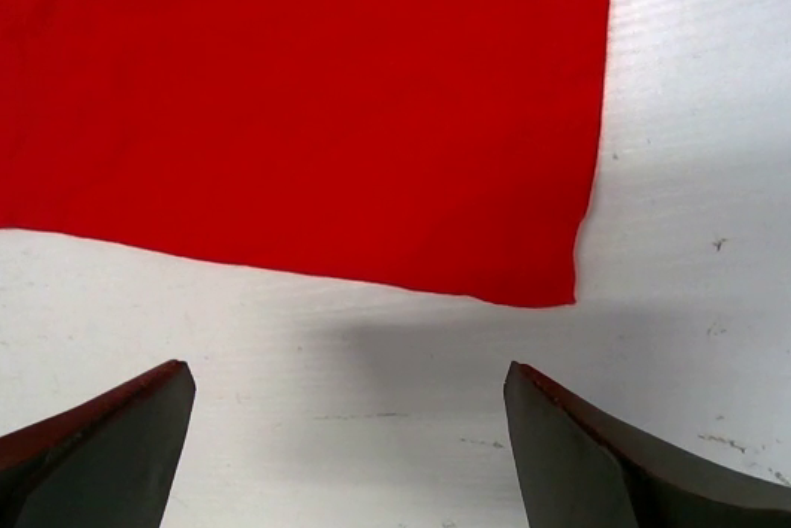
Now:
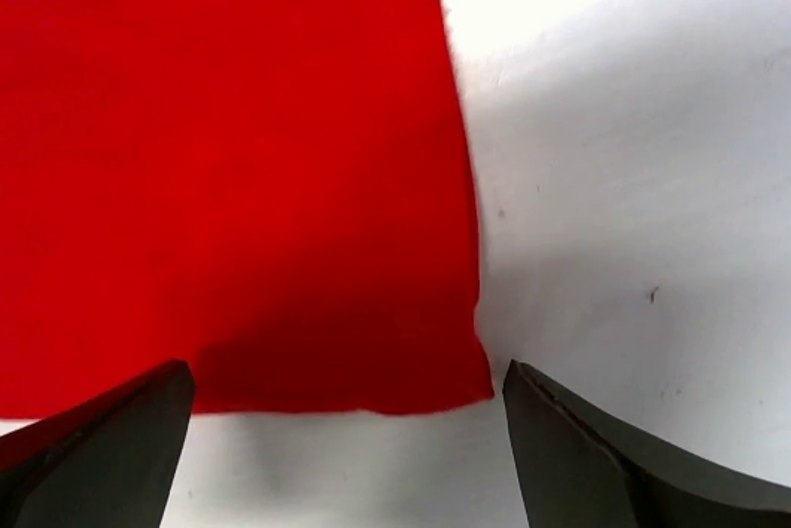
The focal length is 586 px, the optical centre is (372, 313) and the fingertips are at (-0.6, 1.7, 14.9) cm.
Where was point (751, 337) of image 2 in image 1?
out of view
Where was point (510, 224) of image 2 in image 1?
[621, 164]
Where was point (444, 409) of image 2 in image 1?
[534, 306]
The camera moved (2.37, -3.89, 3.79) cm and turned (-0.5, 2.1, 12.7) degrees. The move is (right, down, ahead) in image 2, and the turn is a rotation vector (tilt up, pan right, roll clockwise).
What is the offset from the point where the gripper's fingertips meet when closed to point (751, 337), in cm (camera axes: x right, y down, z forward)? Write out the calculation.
In image 1: out of view, so can't triangulate
Estimated depth ≈ 13.6 cm
Right of the camera = (x − centre x) × depth / focal length = (751 − 372) × 13.6 / 586 = 8.8 cm
Down from the camera = (y − centre y) × depth / focal length = (337 − 313) × 13.6 / 586 = 0.6 cm
From the fingertips = (right, down, depth) − fingertips = (8.8, 0.6, 13.6) − (-0.6, 1.7, 14.9) = (9.4, -1.1, -1.3) cm
Would the fingertips close on that exact spot? no
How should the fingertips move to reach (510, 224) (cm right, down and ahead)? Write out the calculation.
In image 1: (621, 164)
Lens distortion: small
Corrected for the turn = (621, 164) rotated by (0.5, -2.1, -12.7) degrees = (558, 112)
Parallax in y = 112 − 224 = -112 px
Pixels from centre = 112 − 313 = -201 px
Depth = (focal length × move down − pixels from centre × move ahead) / parallax = (586 × (-3.89) − (-201) × 3.79) / (-112) = (-2279.54 − (-761.79)) / (-112) = -1517.75 / (-112) = 13.6 cm
Right of the camera = (x − centre x) × depth / focal length = (510 − 372) × 13.6 / 586 = 3.2 cm
Down from the camera = (y − centre y) × depth / focal length = (224 − 313) × 13.6 / 586 = -2.1 cm
From the fingertips = (right, down, depth) − fingertips = (3.2, -2.1, 13.6) − (-0.6, 1.7, 14.9) = (3.8, -3.8, -1.3) cm
Would the fingertips close on that exact spot? no
